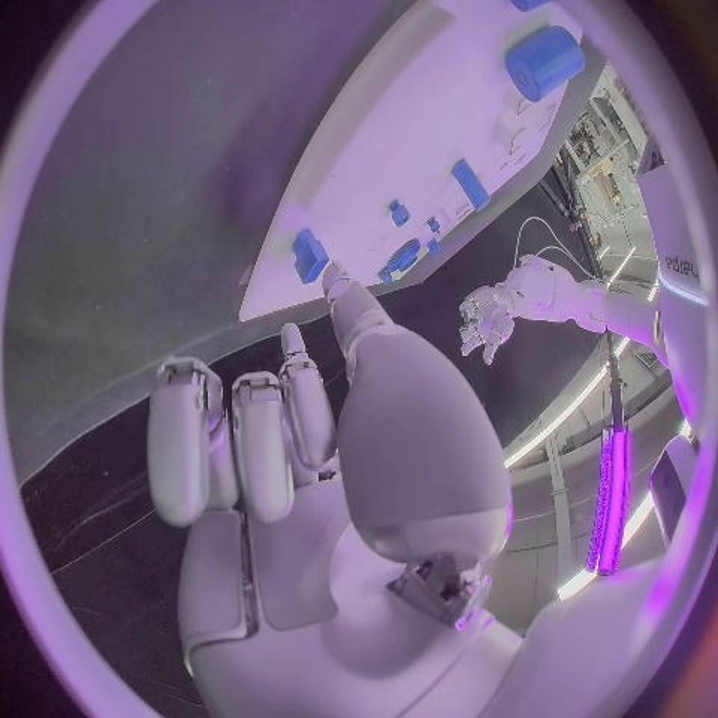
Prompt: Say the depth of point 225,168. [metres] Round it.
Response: About 0.06 metres.

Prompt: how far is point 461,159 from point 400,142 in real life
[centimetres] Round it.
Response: About 9 centimetres.

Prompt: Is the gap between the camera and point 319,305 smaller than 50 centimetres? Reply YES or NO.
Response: YES.

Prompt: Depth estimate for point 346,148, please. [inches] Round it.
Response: About 3 inches.

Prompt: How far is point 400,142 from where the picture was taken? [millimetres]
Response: About 87 millimetres.

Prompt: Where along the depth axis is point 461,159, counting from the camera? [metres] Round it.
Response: About 0.13 metres.

